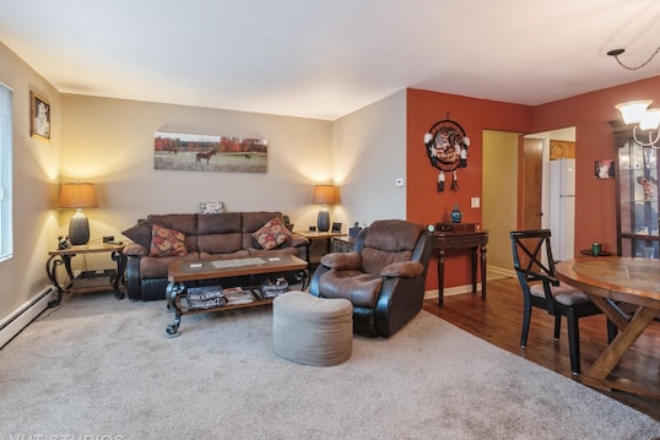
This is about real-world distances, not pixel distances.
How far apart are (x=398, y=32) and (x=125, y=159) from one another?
13.1 ft

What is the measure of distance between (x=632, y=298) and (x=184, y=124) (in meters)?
5.24

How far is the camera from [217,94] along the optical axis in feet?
15.2

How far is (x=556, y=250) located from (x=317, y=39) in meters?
5.32

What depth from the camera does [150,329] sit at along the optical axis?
3357mm

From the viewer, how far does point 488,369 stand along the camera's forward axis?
252 centimetres

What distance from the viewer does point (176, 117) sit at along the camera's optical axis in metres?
5.15

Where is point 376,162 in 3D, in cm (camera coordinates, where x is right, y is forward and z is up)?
(61, 478, 77)

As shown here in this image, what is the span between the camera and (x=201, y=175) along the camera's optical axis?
533 centimetres

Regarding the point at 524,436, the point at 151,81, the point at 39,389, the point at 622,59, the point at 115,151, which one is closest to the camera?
the point at 524,436

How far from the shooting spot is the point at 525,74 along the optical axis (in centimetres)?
361

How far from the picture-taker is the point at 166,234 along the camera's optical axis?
4535 millimetres

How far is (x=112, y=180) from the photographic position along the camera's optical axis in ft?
16.1

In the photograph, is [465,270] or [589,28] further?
[465,270]

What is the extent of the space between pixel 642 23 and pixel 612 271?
1.84 m

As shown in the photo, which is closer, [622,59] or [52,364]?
[52,364]

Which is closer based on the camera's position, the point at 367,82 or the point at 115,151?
the point at 367,82

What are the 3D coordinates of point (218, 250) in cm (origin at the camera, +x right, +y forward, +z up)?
(-147, 490, -40)

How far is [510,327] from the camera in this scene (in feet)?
10.9

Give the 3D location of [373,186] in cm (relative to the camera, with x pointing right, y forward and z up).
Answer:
(59, 486, 45)

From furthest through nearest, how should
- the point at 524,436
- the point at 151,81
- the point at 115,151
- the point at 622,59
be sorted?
the point at 115,151 > the point at 151,81 > the point at 622,59 > the point at 524,436

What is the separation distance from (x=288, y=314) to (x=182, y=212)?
3.27m

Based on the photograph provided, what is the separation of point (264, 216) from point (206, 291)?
1.94 m
